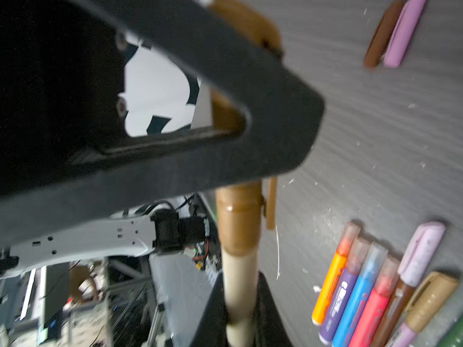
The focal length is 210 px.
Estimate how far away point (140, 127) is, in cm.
63.6
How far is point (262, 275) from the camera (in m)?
0.089
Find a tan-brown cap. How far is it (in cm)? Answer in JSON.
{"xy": [438, 286], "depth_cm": 17.2}
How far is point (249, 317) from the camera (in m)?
0.073
